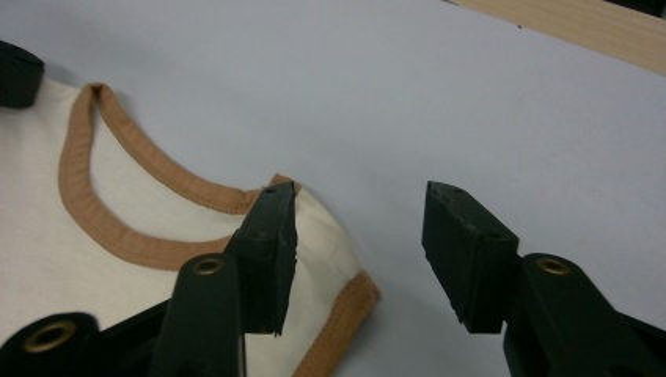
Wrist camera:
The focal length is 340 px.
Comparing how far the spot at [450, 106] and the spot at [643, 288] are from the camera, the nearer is the spot at [643, 288].
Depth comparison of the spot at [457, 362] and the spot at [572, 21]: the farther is the spot at [572, 21].
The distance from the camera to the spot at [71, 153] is 166 mm.
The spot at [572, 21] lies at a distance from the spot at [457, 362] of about 255 mm.
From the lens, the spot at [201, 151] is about 168 mm away.
